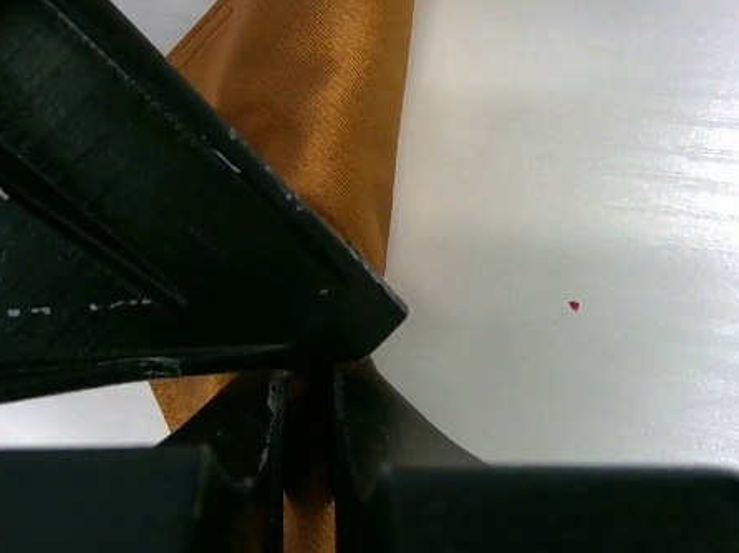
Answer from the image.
What distance is there between the surface at x=138, y=118 and the surface at x=673, y=90 (cm)? Roughly is fine.
Looks like 10 cm.

What's the camera's distance to the surface at x=448, y=270 (cm)? Roughly is fine.
That's 15 cm.

What depth would a depth sensor at the camera report for the surface at x=514, y=265 (cm)? Roughly is fine.
14 cm.

Estimate the extra distance from the camera to the surface at x=425, y=121 compared with the surface at x=138, y=118. Report lengths in cm. Roughly is fine.
Just about 7 cm.

If I'm looking through this camera, how far away is the surface at x=527, y=449 (cm)? Roughly is fine.
The depth is 14 cm.

How far from the camera would you say the surface at x=622, y=358 is (cm)? Roughly is fine.
The depth is 14 cm.

